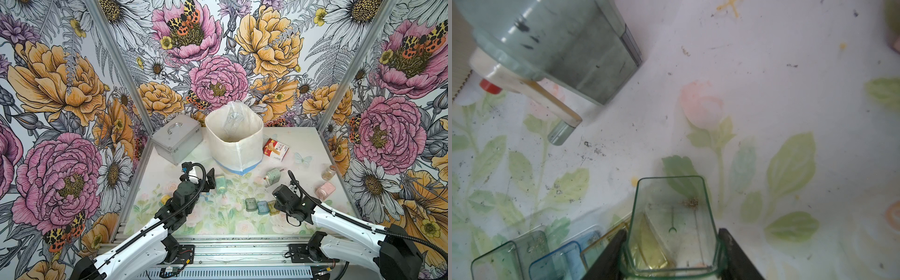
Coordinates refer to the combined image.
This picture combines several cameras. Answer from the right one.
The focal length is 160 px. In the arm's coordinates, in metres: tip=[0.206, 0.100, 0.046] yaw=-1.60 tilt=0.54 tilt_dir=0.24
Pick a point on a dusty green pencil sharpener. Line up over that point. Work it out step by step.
Dusty green pencil sharpener: pixel (556, 48)
Where the gripper would land: (680, 211)
Error right in the image: about -0.060 m
Error up in the image: about 0.098 m
Image right, in the arm's axes = (cos(yaw), sin(yaw)) = (cos(-1.60), sin(-1.60)) = (-0.029, -1.000)
Image up, in the arm's axes = (-sin(yaw), cos(yaw)) = (1.000, -0.029)
Move = error right * image right + error up * image up = -0.060 * (-0.029, -1.000) + 0.098 * (1.000, -0.029) = (0.100, 0.057) m
Goal = tip + move = (0.206, 0.100) + (0.100, 0.057) = (0.306, 0.157) m
Distance to move = sqrt(0.100^2 + 0.057^2) = 0.115 m
Lined up already (within 0.02 m)? 0.115 >= 0.02, so no
